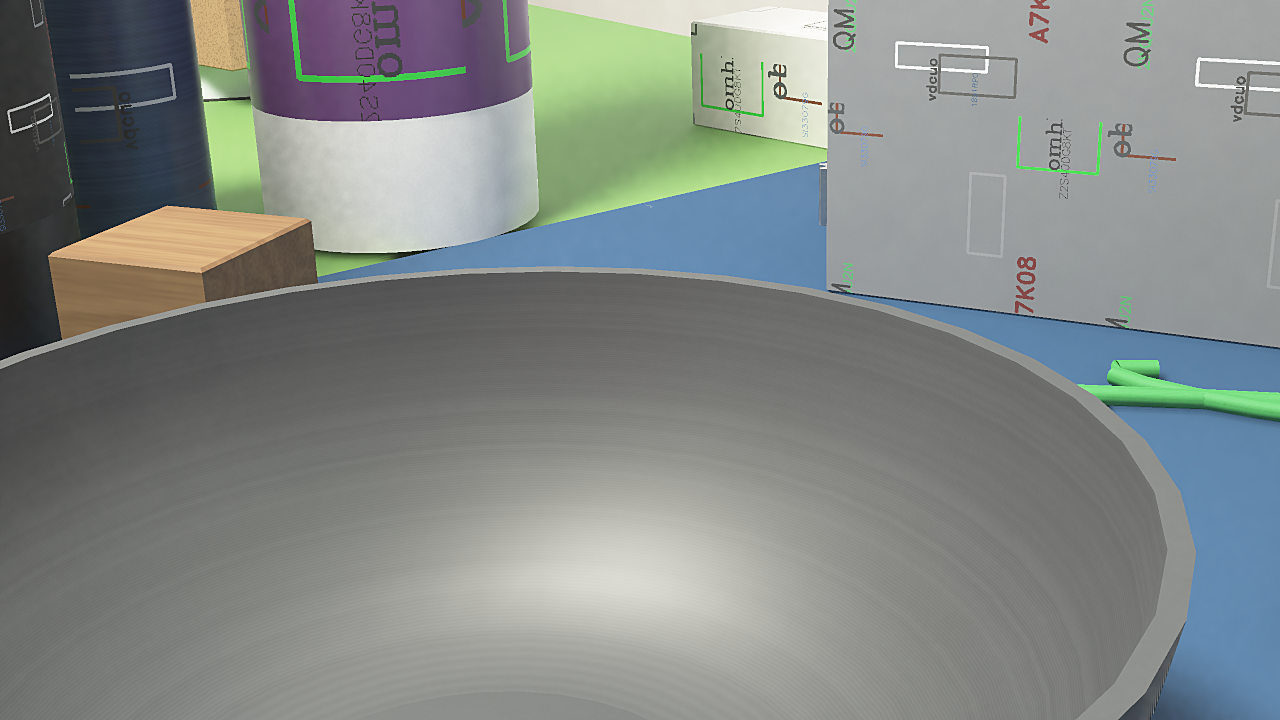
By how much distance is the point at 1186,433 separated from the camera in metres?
0.349

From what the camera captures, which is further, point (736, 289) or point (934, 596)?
point (736, 289)

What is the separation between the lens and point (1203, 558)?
0.973 feet

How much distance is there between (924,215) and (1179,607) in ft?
0.862

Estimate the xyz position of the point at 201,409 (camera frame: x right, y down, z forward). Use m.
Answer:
(-0.072, 0.008, 0.270)

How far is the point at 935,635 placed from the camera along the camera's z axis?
0.234m

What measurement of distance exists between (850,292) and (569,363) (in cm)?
17.2

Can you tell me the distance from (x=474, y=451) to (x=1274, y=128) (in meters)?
0.209

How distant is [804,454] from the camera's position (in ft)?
0.874

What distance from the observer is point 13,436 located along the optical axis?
0.248 meters

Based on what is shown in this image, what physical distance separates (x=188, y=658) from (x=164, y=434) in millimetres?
37

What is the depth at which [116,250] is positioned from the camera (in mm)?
359

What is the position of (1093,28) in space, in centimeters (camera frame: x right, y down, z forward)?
(10.7, -7.8, 38.8)

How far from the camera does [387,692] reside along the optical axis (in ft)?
0.837

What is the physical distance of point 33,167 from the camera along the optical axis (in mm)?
384

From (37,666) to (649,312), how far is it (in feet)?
0.366

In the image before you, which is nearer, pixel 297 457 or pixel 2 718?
pixel 2 718

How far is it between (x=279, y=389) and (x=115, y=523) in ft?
0.117

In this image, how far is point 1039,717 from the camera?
203mm

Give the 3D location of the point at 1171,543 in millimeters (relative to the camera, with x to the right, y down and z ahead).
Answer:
(59, 20, 182)
